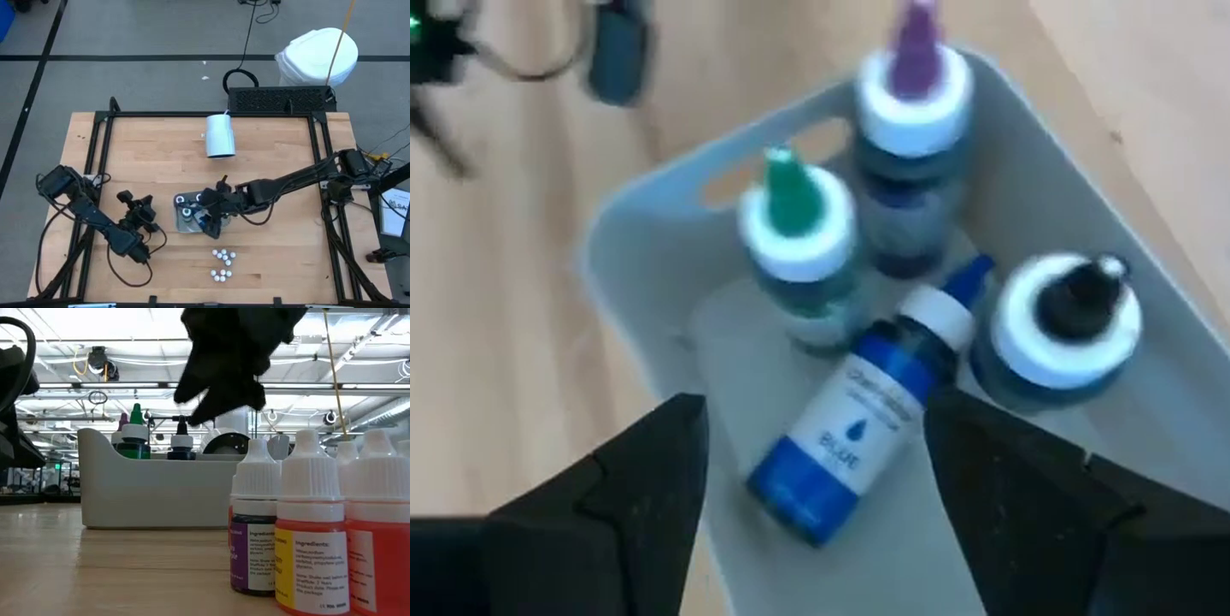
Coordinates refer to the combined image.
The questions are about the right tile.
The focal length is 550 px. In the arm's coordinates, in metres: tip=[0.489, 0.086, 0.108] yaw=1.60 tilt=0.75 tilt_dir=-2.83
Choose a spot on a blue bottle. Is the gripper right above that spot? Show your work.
Blue bottle: at (863, 424)
Going straight down, the gripper lands at: (855, 445)
Offset right in the image ~ 0.003 m
Offset up in the image ~ 0.006 m
Image right, in the arm's axes = (cos(yaw), sin(yaw)) = (cos(1.60), sin(1.60)) = (-0.029, 1.000)
Image up, in the arm's axes = (-sin(yaw), cos(yaw)) = (-1.000, -0.029)
Move = offset right * image right + offset up * image up = 0.003 * (-0.029, 1.000) + 0.006 * (-1.000, -0.029) = (-0.006, 0.003) m
New position = tip + move = (0.489, 0.086) + (-0.006, 0.003) = (0.483, 0.089) m
Length of the move = sqrt((-0.006)**2 + 0.003**2) = 0.007 m
Lined up (within 0.02 m)? 0.007 < 0.02, so yes
